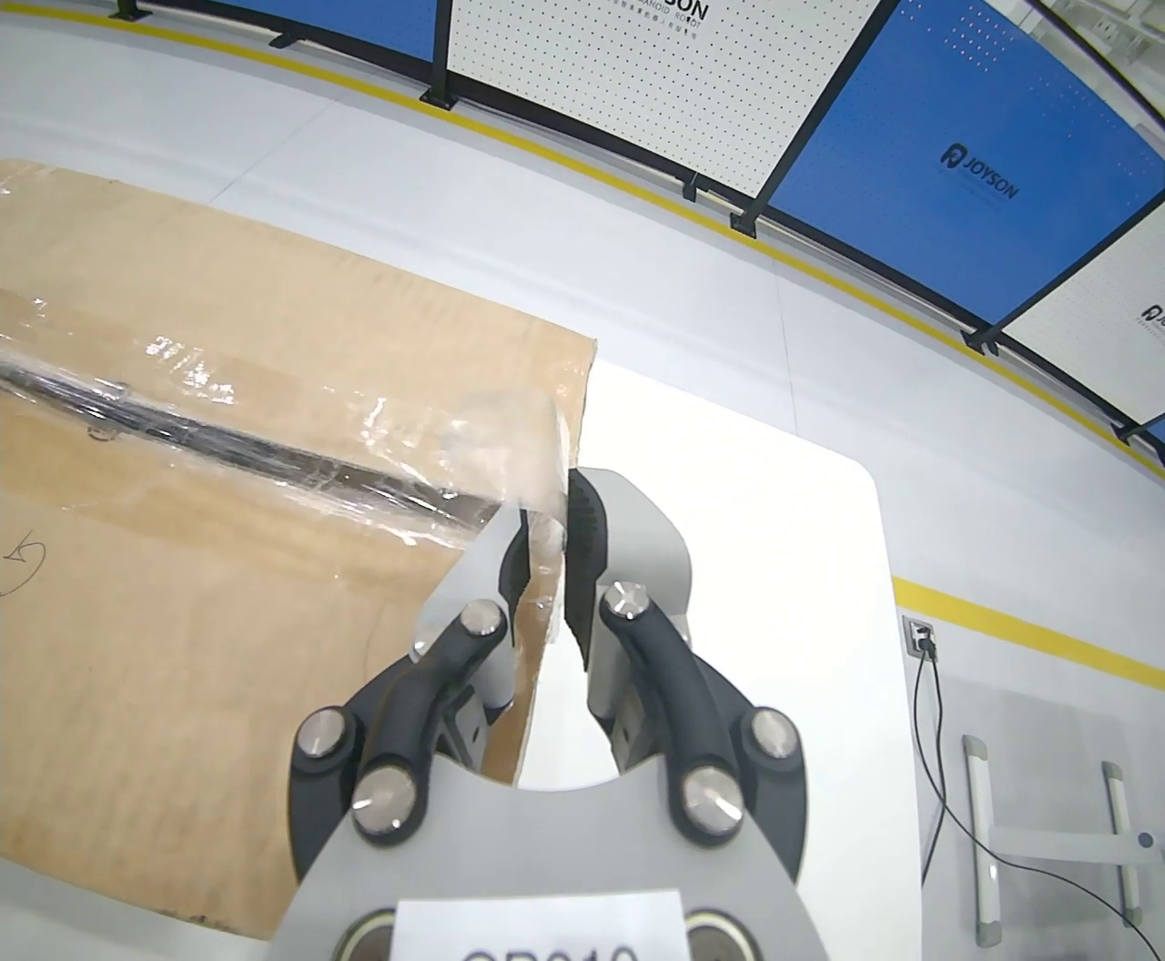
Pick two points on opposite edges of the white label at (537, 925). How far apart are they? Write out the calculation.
Real span ≈ 3.2 cm
Edge pixels: (394, 925), (683, 925)
Span in the image = 683 - 394 = 289 px
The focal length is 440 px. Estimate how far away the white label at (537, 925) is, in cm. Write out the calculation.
Distance = focal length × real span / span in the image = 440 × 3.2 / 289 = 4.9 cm
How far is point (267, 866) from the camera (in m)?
0.10
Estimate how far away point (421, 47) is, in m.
1.65
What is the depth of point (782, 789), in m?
0.06
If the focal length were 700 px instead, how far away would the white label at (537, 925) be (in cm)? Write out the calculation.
Distance = focal length × real span / span in the image = 700 × 3.2 / 289 = 7.8 cm
